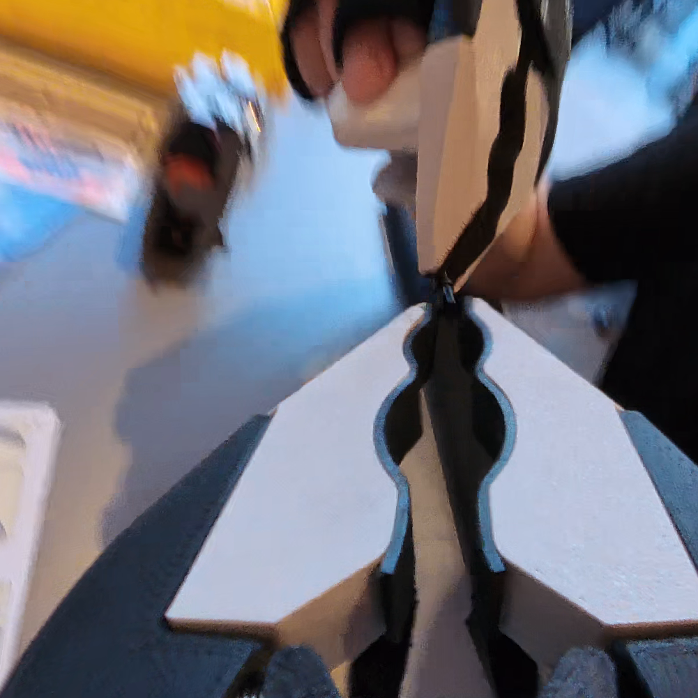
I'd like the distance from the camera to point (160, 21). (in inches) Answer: 19.4 inches
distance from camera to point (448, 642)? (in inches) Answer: 12.4 inches
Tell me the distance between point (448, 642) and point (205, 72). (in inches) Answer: 14.6 inches
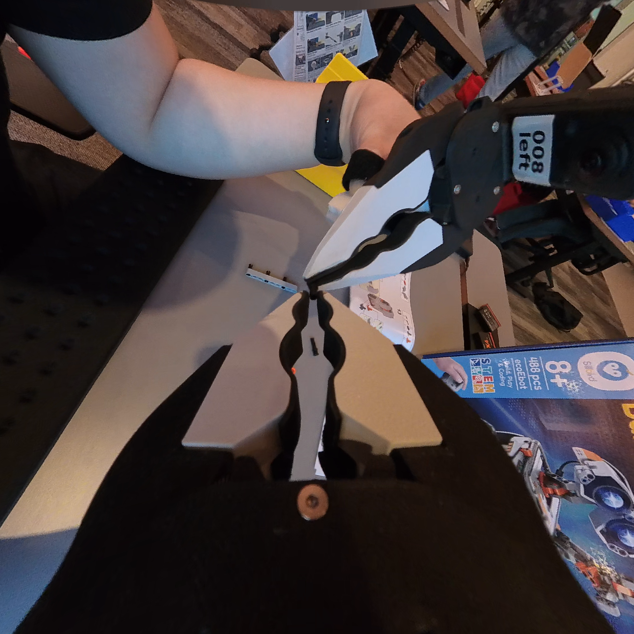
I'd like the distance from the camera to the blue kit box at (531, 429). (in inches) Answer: 11.5 inches
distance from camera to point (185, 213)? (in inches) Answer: 12.2 inches
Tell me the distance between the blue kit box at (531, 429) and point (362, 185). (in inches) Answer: 12.6 inches
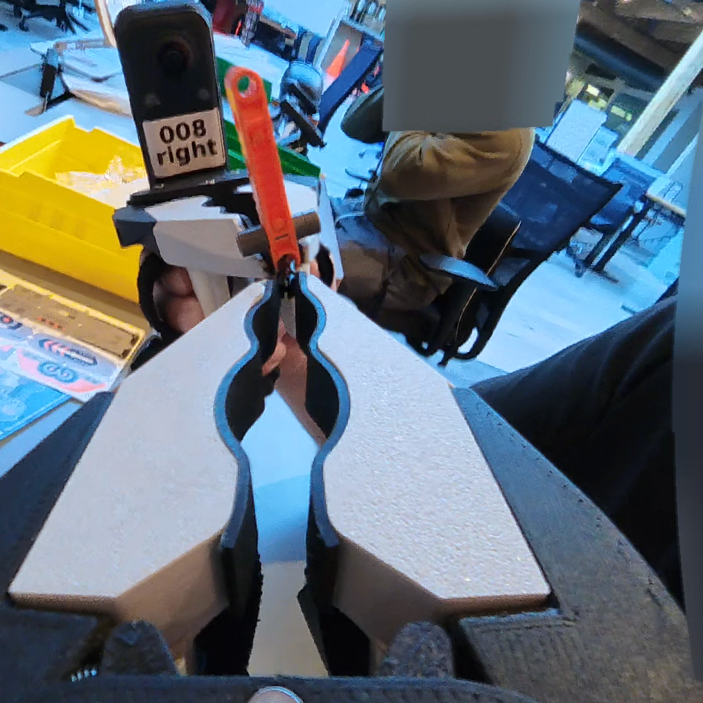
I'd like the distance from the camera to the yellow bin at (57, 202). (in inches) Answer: 20.5 inches
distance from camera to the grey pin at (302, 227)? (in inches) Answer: 5.8 inches
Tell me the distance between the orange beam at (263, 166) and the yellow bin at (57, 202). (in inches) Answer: 19.1 inches
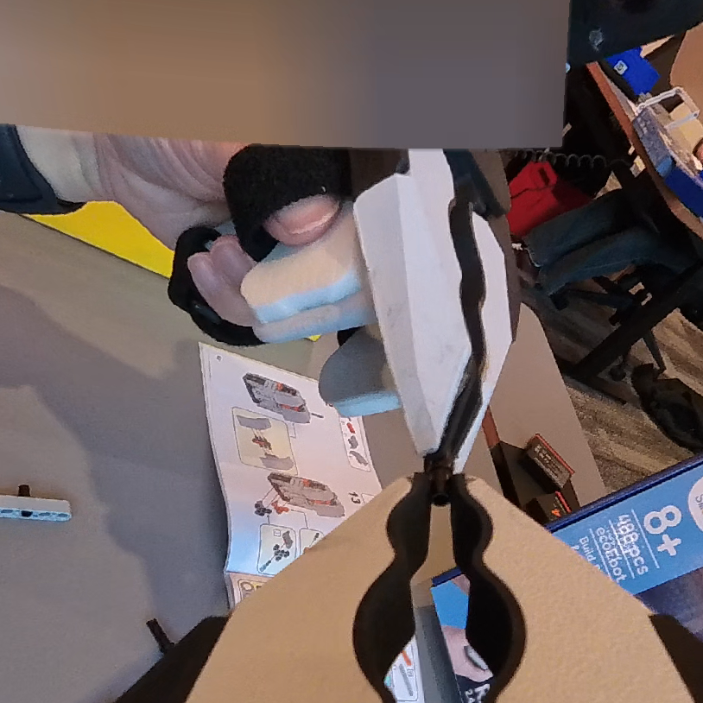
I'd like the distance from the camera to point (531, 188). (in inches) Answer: 122.6 inches
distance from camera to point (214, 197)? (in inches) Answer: 9.8 inches
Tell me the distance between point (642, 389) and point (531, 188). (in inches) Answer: 38.1 inches
